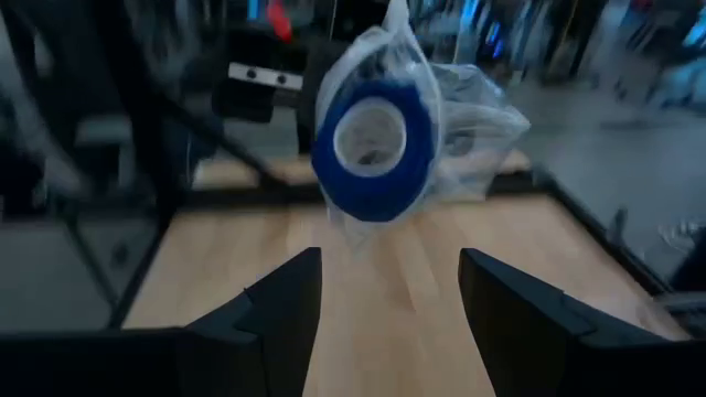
camera-to-surface at (659, 29) distance (meters) = 3.6
closer to camera (the surface at (546, 34) vs the surface at (93, 94)) = surface at (93, 94)
the surface at (684, 247) depth (from camera) (meters) = 1.9
sensor-to-surface at (621, 83) distance (meters) = 4.1
